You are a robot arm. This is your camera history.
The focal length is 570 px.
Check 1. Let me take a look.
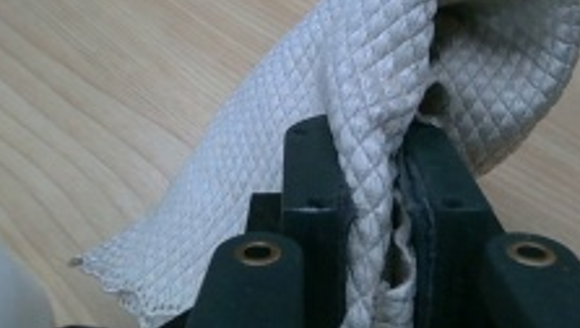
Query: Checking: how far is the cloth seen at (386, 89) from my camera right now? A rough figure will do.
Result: Approx. 3 in
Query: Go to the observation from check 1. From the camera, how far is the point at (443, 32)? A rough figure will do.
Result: Approx. 4 in
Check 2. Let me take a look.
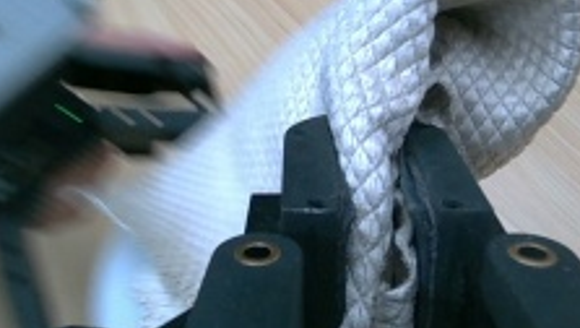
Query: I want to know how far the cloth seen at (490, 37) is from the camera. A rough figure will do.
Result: Approx. 4 in
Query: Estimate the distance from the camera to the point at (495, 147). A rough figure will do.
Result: Approx. 4 in
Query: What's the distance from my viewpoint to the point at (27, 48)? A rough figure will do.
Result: Approx. 7 in
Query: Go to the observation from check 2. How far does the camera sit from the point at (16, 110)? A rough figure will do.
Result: Approx. 7 in
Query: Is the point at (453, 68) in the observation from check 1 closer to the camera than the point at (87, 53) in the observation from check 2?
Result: Yes
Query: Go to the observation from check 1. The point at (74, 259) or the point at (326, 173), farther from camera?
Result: The point at (74, 259)
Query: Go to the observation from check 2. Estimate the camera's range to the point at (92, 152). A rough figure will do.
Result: Approx. 8 in
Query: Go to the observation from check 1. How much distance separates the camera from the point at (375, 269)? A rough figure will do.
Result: Approx. 3 in
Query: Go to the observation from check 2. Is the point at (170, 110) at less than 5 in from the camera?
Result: No
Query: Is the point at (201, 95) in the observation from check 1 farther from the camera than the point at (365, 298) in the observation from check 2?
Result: Yes
